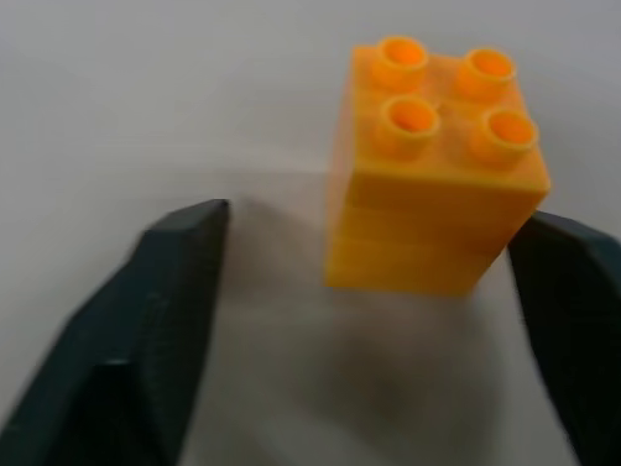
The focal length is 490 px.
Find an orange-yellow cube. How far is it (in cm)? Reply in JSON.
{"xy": [438, 174], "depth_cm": 7.4}
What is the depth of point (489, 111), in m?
0.078
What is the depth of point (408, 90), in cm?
8.7
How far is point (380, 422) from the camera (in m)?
0.084
